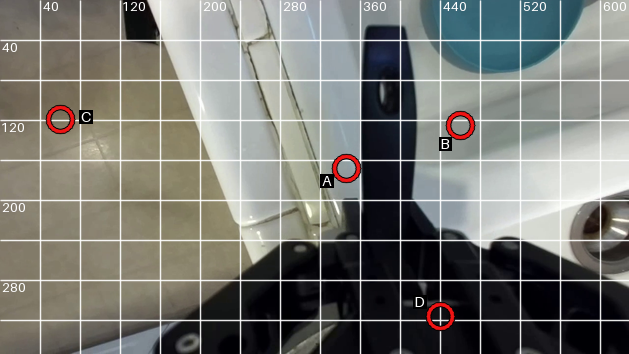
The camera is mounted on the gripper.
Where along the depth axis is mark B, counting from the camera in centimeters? about 35.0 centimetres
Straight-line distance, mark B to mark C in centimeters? about 125.9 centimetres
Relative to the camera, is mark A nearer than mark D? no
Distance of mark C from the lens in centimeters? about 115.4 centimetres
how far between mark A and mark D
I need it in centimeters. about 12.1 centimetres
